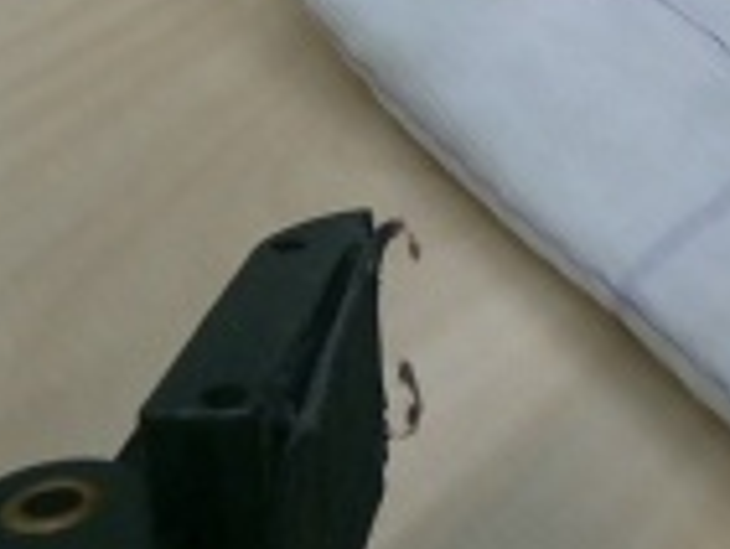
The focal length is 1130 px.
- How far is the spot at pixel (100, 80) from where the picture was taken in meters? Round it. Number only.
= 0.17
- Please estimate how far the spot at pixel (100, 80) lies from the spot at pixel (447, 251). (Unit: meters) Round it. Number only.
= 0.06
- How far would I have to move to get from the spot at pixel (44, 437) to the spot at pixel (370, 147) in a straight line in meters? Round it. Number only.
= 0.06
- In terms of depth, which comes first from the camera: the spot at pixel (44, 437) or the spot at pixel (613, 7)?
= spot at pixel (44, 437)
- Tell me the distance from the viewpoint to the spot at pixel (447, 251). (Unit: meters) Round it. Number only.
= 0.16
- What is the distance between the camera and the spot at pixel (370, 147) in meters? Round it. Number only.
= 0.17
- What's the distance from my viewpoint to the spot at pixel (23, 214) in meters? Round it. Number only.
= 0.16
